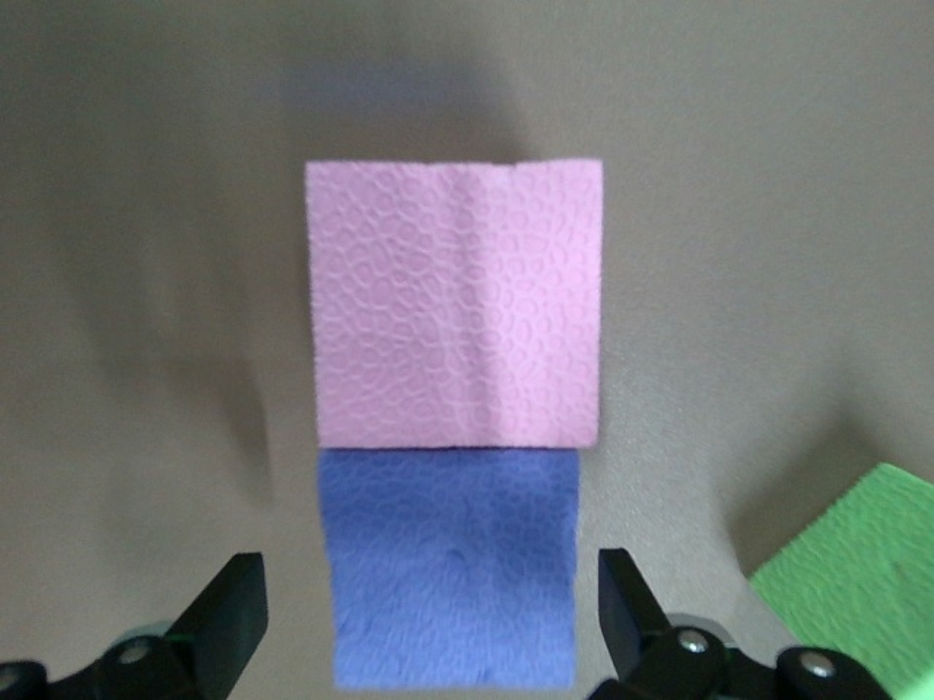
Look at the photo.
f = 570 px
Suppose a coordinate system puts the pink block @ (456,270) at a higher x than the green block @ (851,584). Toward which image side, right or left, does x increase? left
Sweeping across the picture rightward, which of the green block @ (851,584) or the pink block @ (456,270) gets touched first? the pink block
